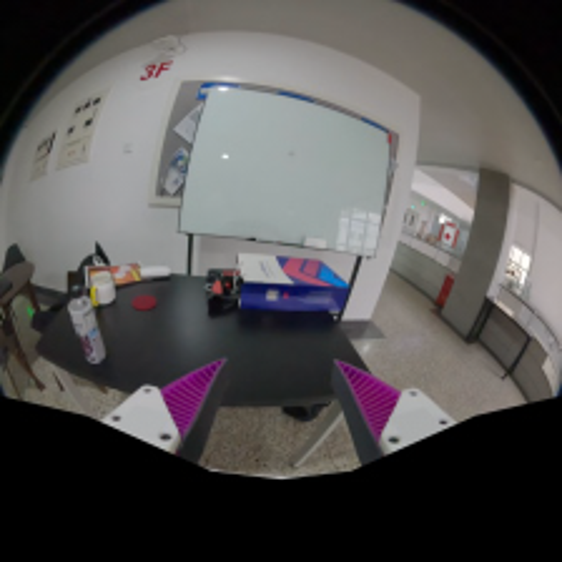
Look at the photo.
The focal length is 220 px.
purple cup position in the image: No purple cup in this image.
the whiteboard at [289, 166] depth (inches): 42.4
